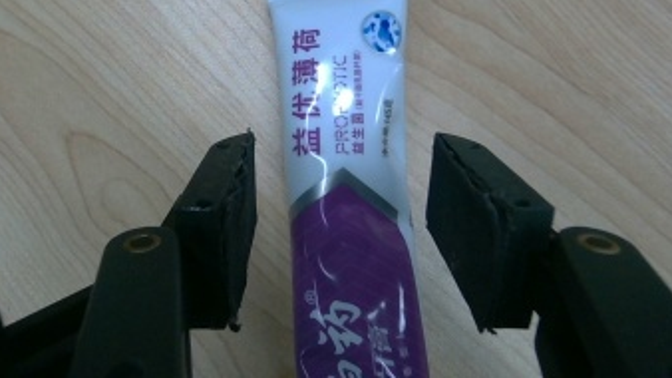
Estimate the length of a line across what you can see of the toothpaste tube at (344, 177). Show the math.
Real size: about 3.3 cm
Edges: (286, 180), (405, 175)
Size in pixels = sqrt((405 - 286)^2 + (180 - 175)^2) = 119 px
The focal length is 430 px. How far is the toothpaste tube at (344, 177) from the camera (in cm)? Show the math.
Depth = focal length * real size / size in pixels = 430 * 3.3 / 119 = 11.9 cm
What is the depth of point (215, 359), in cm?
12.6
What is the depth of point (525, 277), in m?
0.070
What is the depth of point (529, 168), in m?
0.138
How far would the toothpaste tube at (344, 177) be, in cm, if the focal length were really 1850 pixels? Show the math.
Depth = focal length * real size / size in pixels = 1850 * 3.3 / 119 = 51.3 cm
